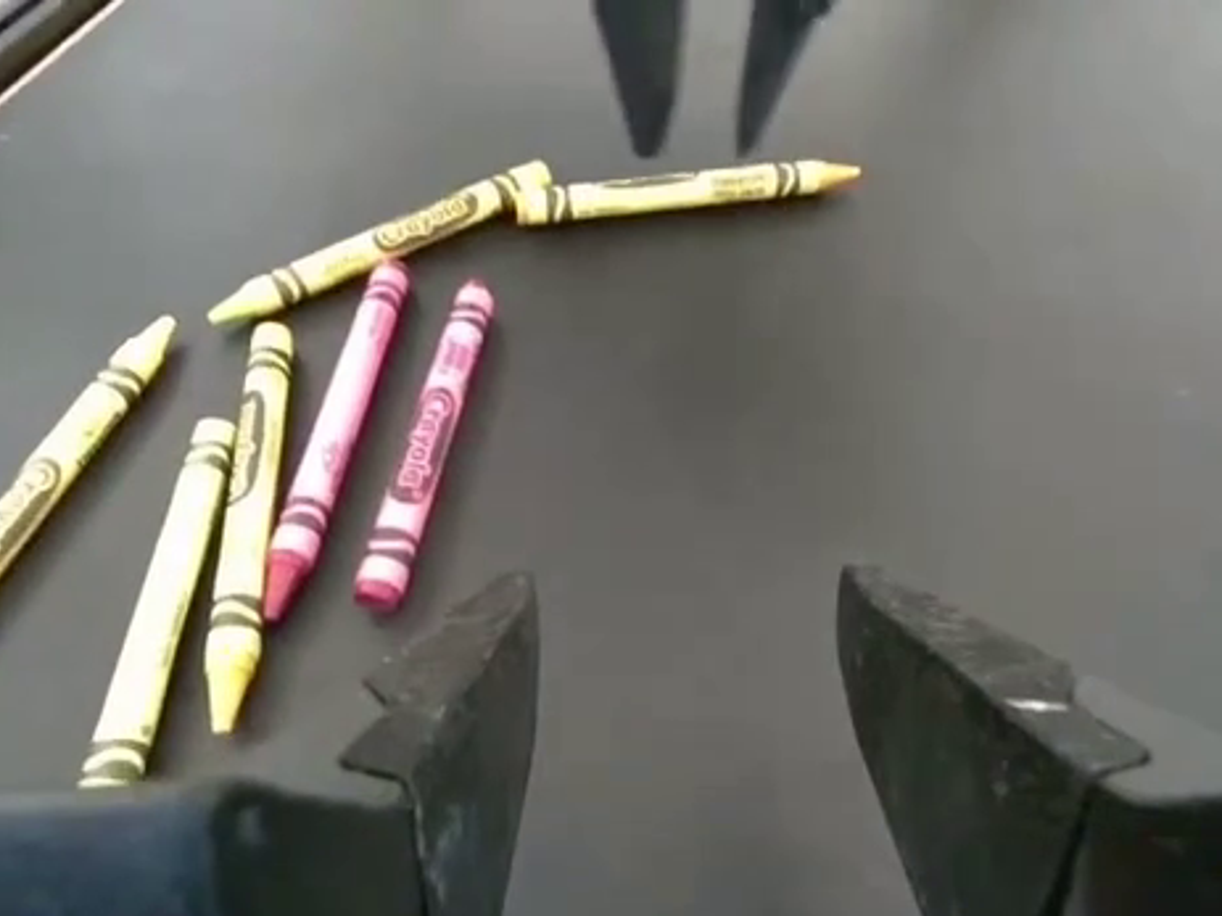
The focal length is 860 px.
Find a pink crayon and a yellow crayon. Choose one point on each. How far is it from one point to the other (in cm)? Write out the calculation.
Pink crayon: pixel (402, 523), depth ≈ 16.3 cm
Yellow crayon: pixel (349, 260), depth ≈ 20.7 cm
Gap in the image plane ≈ 6.5 cm
Depth gap = 20.7 − 16.3 = 4.4 cm
Straight-line distance = √(gap in the image plane² + depth gap²) = √(6.5² + 4.4²) = 7.8 cm
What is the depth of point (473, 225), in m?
0.226
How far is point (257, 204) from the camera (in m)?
0.233
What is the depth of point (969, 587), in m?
0.162
